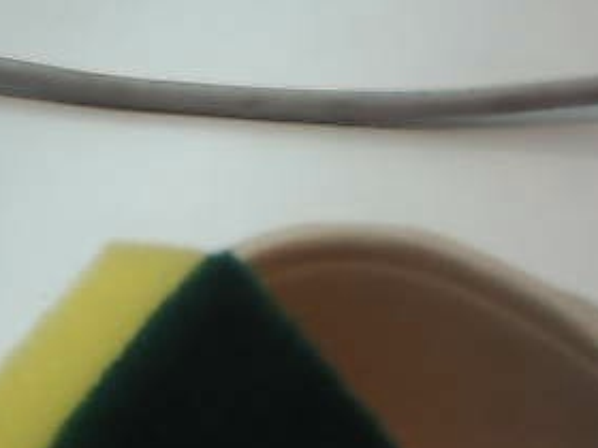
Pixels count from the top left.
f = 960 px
* **pixel (120, 267) observed depth (meters):** 0.195
* **depth separation pixel (445, 272) to pixel (353, 233) (meters):** 0.037
* **distance pixel (263, 67) to pixel (353, 233) (meters):** 0.054
* **pixel (494, 120) range from camera (meters):** 0.235
* **pixel (263, 67) distance from lens (meters):** 0.238
